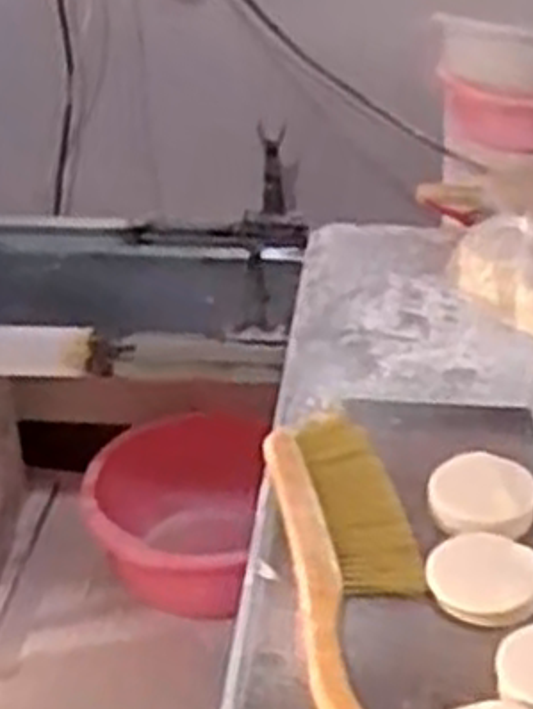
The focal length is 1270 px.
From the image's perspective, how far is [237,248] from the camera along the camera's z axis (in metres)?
1.933

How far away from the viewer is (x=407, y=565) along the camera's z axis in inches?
39.03

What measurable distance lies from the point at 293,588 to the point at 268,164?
105.7cm

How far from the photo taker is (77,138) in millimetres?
2022

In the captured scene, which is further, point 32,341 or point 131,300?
point 131,300

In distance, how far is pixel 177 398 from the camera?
2272 mm

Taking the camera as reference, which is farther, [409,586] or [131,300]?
[131,300]

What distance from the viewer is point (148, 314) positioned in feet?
6.427

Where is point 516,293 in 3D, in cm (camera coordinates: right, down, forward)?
(26.1, -6.3, 133.1)

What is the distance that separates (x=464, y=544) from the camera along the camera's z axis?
39.52 inches

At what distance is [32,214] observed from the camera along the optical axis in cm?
199.7

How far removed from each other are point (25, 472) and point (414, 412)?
4.523 feet

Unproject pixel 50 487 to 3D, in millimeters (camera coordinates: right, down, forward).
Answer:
(-405, 251, 2397)

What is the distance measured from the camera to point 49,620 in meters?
2.170

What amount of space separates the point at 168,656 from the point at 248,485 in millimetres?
357

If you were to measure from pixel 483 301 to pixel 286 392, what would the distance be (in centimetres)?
26.2

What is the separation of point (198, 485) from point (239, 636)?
1349 millimetres

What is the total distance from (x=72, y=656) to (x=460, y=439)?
113.7cm

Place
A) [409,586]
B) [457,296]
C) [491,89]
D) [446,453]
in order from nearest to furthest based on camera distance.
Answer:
[409,586], [446,453], [457,296], [491,89]

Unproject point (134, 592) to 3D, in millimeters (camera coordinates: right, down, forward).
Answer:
(-219, 394, 2084)

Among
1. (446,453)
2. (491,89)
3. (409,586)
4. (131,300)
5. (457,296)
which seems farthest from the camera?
(131,300)

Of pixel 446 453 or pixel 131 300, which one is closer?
pixel 446 453

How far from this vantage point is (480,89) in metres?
1.670
